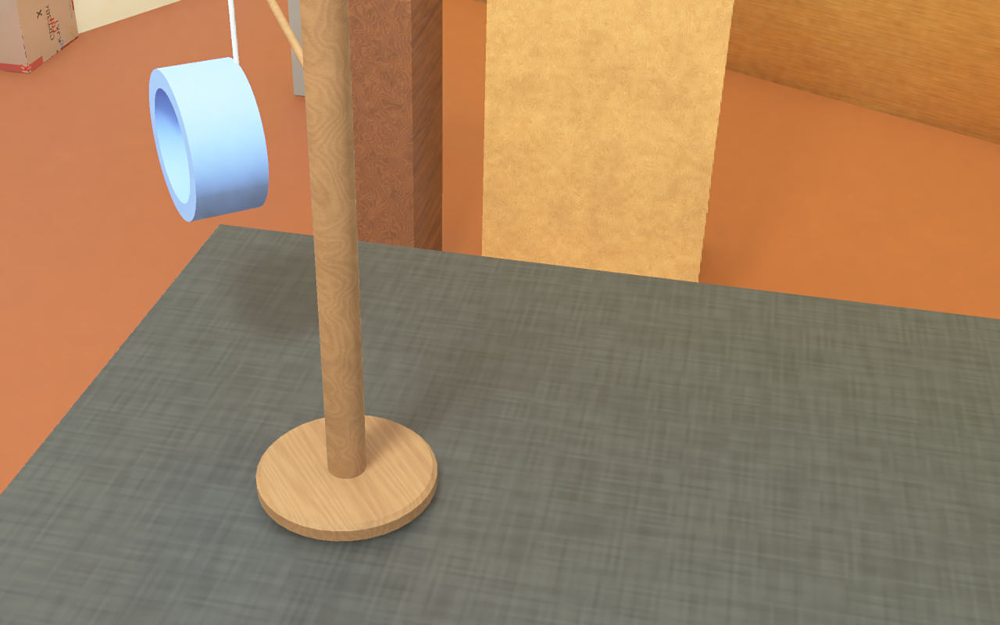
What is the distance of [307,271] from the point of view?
104.9 centimetres

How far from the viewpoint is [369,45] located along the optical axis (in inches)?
73.40

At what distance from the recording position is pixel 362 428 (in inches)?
31.32

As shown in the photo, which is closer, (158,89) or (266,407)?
(158,89)

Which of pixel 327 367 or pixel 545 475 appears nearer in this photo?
pixel 327 367

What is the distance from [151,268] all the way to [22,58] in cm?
104.5

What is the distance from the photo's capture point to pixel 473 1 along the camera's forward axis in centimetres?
364.5

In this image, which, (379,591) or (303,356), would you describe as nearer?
(379,591)

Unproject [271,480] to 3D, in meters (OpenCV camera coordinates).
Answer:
(-0.144, 0.106, 0.805)

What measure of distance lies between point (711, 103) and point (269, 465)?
3.882ft

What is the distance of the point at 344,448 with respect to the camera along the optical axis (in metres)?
0.795

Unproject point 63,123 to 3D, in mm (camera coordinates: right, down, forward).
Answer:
(-983, -427, 2878)

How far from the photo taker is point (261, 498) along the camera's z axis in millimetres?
797

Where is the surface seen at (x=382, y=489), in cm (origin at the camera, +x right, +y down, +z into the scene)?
(-7.4, 11.1, 80.0)

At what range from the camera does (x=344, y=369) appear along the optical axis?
763mm

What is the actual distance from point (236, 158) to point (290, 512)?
0.223 meters

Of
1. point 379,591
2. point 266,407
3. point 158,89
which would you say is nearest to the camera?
point 379,591

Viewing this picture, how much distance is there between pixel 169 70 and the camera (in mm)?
812

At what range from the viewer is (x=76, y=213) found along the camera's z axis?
8.274 ft

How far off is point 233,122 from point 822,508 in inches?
17.56

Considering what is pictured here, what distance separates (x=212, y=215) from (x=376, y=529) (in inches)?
9.18

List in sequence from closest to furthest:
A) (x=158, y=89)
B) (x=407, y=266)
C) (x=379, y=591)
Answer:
(x=379, y=591)
(x=158, y=89)
(x=407, y=266)

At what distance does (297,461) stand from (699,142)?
3.882ft
